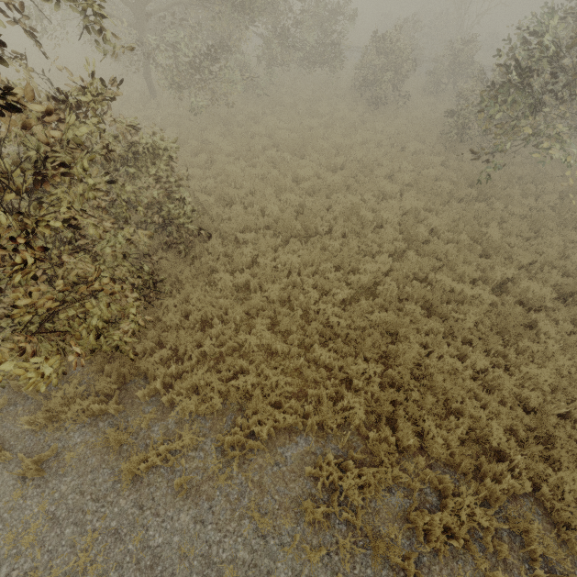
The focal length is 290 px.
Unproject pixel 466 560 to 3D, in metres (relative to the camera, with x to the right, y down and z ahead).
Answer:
(2.78, 4.24, 4.58)

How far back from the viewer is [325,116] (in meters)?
16.3

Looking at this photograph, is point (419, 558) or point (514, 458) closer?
point (419, 558)

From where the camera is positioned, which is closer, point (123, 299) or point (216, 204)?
point (123, 299)

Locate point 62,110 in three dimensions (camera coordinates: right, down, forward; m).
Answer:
(-3.17, -2.50, 4.13)

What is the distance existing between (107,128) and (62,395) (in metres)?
11.9

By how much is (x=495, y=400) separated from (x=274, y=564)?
18.0ft

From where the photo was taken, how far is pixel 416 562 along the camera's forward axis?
14.8 ft

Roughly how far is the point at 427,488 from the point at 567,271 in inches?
333

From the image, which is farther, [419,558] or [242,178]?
[242,178]

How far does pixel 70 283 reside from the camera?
13.7 ft

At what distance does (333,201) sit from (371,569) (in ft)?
31.6

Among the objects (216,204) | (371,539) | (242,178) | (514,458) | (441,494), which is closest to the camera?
(371,539)

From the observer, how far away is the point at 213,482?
4978mm

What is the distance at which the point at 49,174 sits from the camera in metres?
3.34

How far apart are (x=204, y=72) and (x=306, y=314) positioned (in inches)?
436

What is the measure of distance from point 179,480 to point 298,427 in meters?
2.21

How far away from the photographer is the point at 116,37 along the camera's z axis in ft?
13.6

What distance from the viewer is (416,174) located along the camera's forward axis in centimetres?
1233

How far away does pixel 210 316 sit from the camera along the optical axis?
6888mm

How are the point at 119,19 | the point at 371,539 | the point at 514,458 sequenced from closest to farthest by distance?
1. the point at 371,539
2. the point at 514,458
3. the point at 119,19

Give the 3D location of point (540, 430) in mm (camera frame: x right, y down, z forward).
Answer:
(5007, 2819, 5812)

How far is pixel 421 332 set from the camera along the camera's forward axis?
23.9 feet
